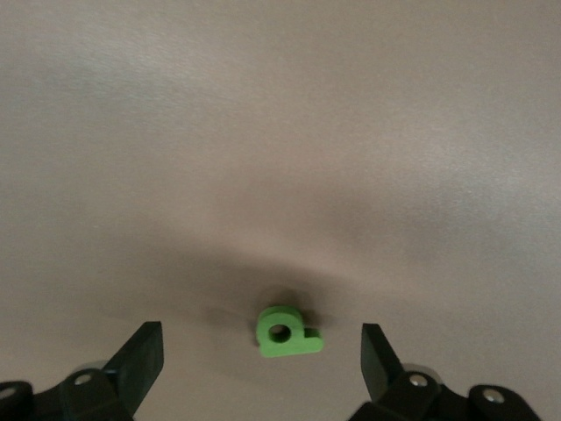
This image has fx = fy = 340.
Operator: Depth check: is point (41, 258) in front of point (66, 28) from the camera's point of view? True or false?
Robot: false
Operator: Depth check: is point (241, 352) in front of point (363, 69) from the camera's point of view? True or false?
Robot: false
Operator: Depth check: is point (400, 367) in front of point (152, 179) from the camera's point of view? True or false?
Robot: true
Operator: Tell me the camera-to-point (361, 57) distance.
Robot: 14.8 centimetres, roughly.
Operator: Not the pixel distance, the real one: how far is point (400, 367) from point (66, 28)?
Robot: They're about 19.3 centimetres apart.
